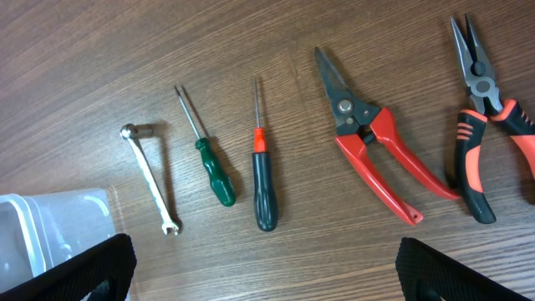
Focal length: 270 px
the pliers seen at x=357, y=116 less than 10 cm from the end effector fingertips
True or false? false
